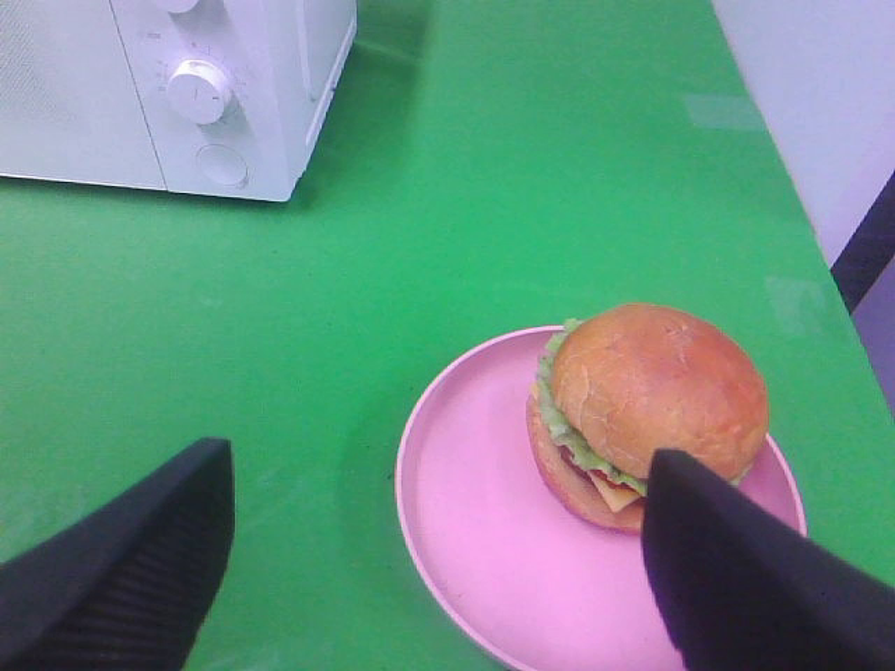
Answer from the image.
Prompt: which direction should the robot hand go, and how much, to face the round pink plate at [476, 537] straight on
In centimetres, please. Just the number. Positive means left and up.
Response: (-1.8, -16.9)

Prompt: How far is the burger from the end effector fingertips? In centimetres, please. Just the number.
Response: 21.0

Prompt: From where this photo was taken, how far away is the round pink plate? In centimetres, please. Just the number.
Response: 36.6

